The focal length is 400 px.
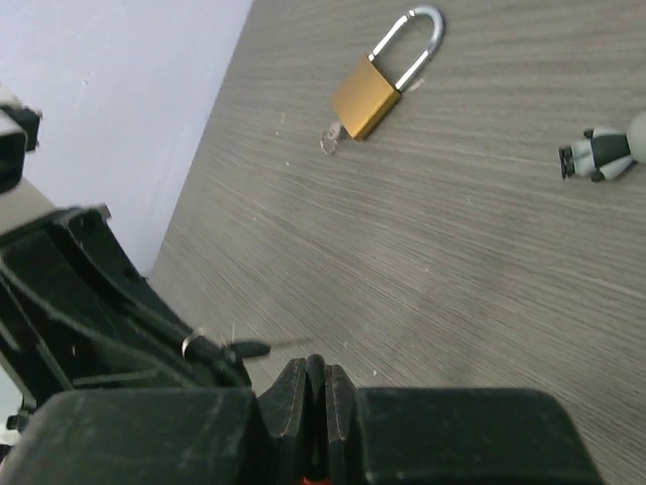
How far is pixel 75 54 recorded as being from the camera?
496mm

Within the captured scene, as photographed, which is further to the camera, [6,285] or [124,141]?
[124,141]

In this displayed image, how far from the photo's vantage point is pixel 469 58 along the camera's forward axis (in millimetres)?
238

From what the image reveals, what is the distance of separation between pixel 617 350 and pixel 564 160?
0.295 ft

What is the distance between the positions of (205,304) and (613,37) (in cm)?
44.1

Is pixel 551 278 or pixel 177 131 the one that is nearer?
pixel 551 278

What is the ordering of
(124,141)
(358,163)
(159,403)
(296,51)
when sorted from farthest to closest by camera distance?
(124,141) → (296,51) → (358,163) → (159,403)

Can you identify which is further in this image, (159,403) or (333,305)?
(333,305)

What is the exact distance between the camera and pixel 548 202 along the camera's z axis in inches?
7.78

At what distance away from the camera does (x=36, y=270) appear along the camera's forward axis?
17.7 cm

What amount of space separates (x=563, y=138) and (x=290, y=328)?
0.25m

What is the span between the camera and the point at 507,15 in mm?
223

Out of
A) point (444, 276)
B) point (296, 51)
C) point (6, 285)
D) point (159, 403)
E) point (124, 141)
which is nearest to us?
point (159, 403)

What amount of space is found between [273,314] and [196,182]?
255 millimetres

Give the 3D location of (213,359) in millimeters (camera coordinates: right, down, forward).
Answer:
(-58, 61, 204)

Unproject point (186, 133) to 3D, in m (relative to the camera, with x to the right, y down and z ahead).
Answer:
(-0.208, -0.163, 0.593)

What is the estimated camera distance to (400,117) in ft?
0.90

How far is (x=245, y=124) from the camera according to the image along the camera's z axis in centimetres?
44.5

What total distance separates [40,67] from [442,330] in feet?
1.82

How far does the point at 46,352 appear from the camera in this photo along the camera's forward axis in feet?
0.61

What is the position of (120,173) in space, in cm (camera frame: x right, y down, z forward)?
(-29.4, -9.9, 56.5)

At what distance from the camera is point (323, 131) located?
1.106 feet

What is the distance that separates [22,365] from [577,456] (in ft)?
0.75
